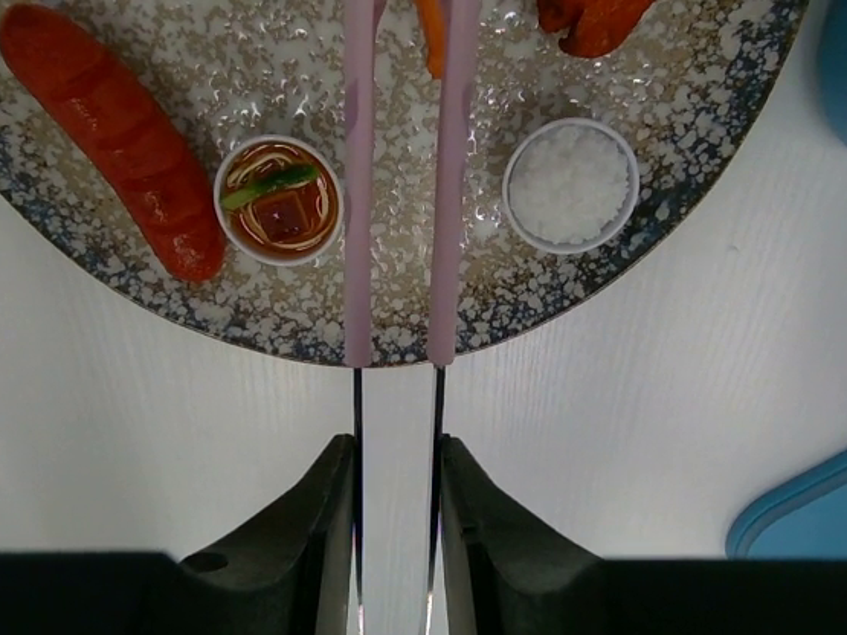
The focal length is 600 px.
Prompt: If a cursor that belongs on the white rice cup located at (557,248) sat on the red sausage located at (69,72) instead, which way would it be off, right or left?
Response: Left

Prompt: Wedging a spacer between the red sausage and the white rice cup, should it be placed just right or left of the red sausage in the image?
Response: Right

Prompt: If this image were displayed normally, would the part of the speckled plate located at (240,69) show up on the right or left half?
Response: Left

